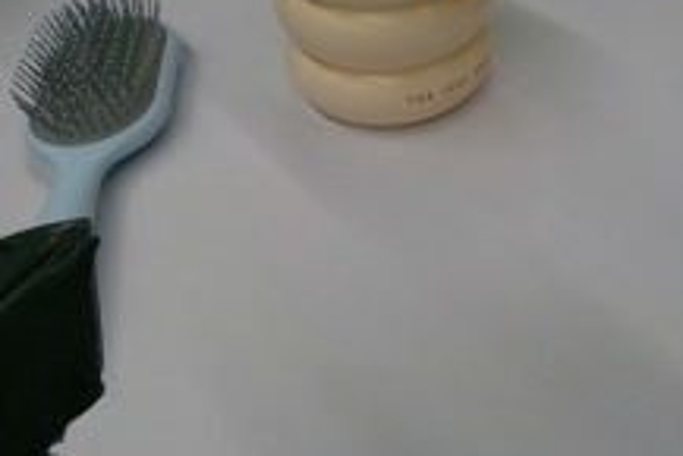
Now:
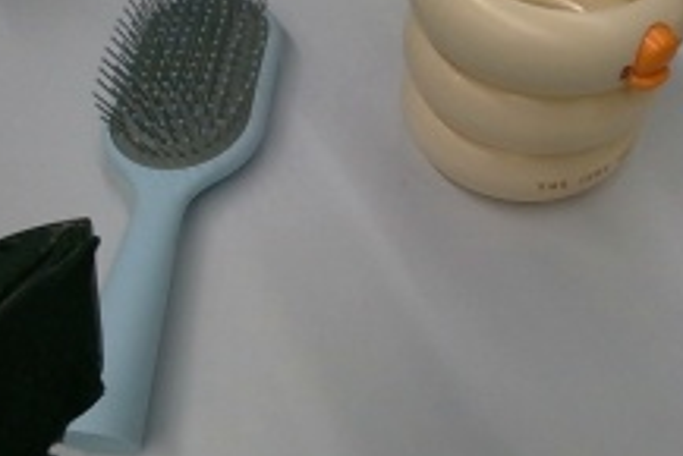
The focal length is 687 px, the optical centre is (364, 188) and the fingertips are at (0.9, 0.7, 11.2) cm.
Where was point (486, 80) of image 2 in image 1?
[336, 2]
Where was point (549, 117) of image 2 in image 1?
[397, 28]
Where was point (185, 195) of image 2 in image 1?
[101, 164]
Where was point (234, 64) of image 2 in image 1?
[135, 58]
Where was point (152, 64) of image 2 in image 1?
[64, 66]
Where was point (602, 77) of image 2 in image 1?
out of view
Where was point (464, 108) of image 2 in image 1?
[327, 38]
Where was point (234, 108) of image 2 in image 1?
[139, 90]
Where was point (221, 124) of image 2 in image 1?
[129, 103]
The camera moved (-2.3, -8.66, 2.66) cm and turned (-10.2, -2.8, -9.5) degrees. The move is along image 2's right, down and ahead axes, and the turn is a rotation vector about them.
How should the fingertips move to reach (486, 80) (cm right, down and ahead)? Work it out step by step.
Same point in image 1: (336, 2)
Lens distortion: small
Corrected for the turn = (336, 2) rotated by (10.2, 2.8, 9.5) degrees = (413, -136)
Parallax in y = -136 - 80 = -216 px
Pixels from centre = -136 - 188 = -324 px
Depth = (focal length * move down - pixels from centre * move ahead) / parallax = (687 * (-8.66) - (-324) * 2.66) / (-216) = (-5949.42 - (-861.84)) / (-216) = -5087.58 / (-216) = 23.6 cm
Right of the camera = (x - centre x) * depth / focal length = (486 - 364) * 23.6 / 687 = 4.2 cm
Down from the camera = (y - centre y) * depth / focal length = (80 - 188) * 23.6 / 687 = -3.7 cm
Offset = (right, down, depth) - fingertips = (4.2, -3.7, 23.6) - (0.9, 0.7, 11.2) = (3.3, -4.4, 12.4) cm
Between the fingers? no
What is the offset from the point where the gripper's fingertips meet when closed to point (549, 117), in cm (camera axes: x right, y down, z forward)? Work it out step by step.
Same point in image 1: (397, 28)
Lens distortion: small
Corrected for the turn = (397, 28) rotated by (10.2, 2.8, 9.5) degrees = (472, -97)
Parallax in y = -97 - 117 = -214 px
Pixels from centre = -97 - 188 = -285 px
Depth = (focal length * move down - pixels from centre * move ahead) / parallax = (687 * (-8.66) - (-285) * 2.66) / (-214) = (-5949.42 - (-758.1)) / (-214) = -5191.32 / (-214) = 24.3 cm
Right of the camera = (x - centre x) * depth / focal length = (549 - 364) * 24.3 / 687 = 6.5 cm
Down from the camera = (y - centre y) * depth / focal length = (117 - 188) * 24.3 / 687 = -2.5 cm
Offset = (right, down, depth) - fingertips = (6.5, -2.5, 24.3) - (0.9, 0.7, 11.2) = (5.6, -3.2, 13.1) cm
Between the fingers? no
